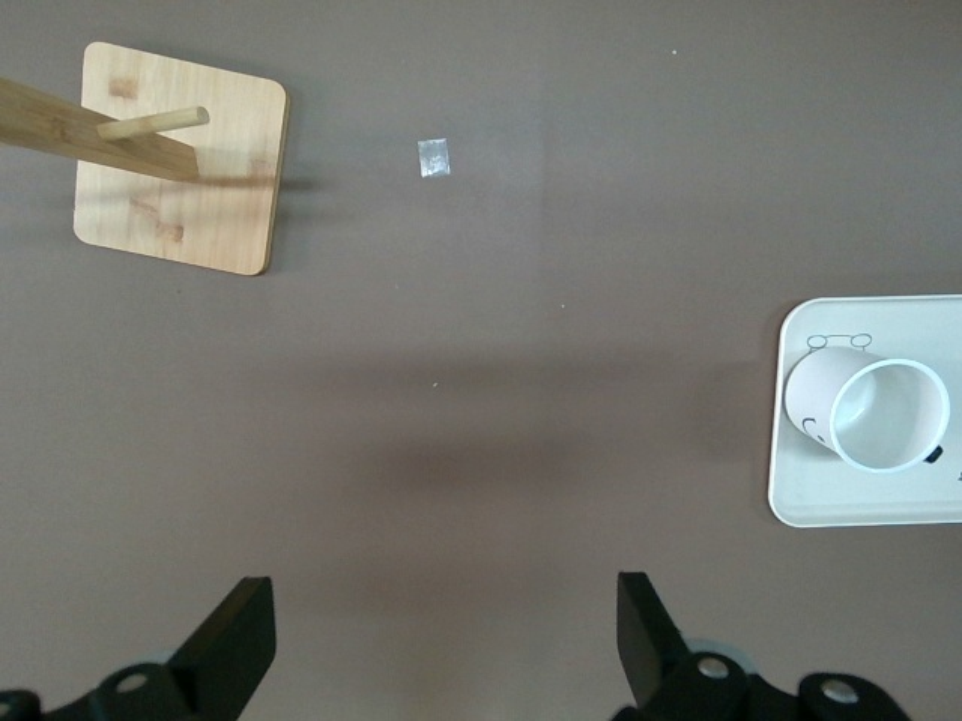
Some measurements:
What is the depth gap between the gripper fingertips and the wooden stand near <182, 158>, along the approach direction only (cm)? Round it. Projected onto the approach axis, the distance from the fingertips to the wooden stand near <182, 158> comes to 31 cm.
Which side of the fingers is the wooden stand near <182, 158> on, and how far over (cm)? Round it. Laterally, the wooden stand near <182, 158> lies away from the gripper tips by 23 cm to the left.
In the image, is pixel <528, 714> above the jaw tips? No.
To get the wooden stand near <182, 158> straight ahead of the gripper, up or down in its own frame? In the gripper's own frame, the vertical direction toward the wooden stand near <182, 158> is up.
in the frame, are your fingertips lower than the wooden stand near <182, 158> Yes.
